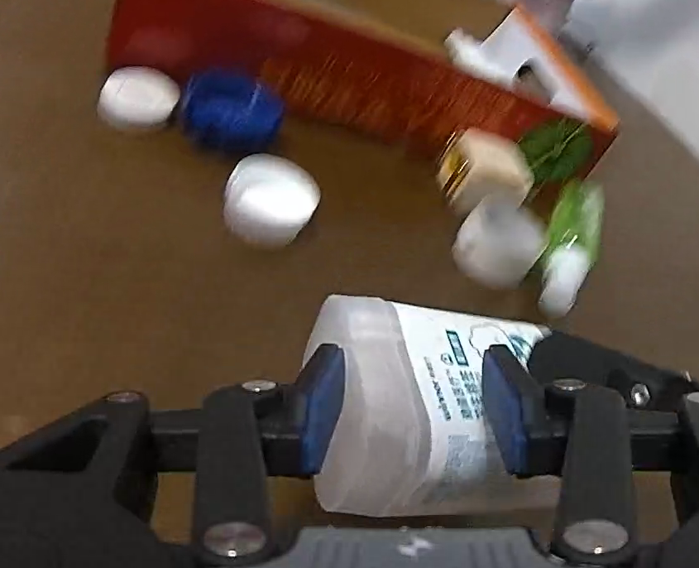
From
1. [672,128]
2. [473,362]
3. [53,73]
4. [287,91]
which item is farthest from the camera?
[672,128]

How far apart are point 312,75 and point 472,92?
0.310ft

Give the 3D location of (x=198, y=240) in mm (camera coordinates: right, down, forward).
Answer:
(-64, -17, 257)

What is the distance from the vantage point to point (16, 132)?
0.820 feet

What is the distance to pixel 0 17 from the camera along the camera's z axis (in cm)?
30.2

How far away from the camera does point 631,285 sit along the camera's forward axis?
0.382 m

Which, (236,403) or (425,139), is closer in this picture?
(236,403)

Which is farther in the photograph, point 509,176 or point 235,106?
point 509,176

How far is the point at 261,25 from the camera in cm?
30.0

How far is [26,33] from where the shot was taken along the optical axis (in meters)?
0.303

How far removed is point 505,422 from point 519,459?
0.014m

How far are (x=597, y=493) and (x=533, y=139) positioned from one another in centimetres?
33.5

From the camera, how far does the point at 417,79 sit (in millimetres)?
333

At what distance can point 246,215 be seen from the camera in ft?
0.861

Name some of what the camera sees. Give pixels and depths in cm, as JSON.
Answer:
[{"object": "white cap", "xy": [270, 200], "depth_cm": 27.0}, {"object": "white lid", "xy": [138, 96], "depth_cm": 28.9}, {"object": "white cup", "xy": [494, 247], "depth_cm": 31.0}, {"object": "beige block", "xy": [482, 169], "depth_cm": 34.0}, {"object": "green tube", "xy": [573, 224], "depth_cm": 34.4}, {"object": "blue cap", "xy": [232, 122], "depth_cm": 29.6}]

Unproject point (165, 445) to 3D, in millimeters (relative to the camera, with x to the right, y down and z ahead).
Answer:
(-31, 27, 98)

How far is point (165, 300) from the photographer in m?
0.228

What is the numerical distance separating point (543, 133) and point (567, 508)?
13.35 inches
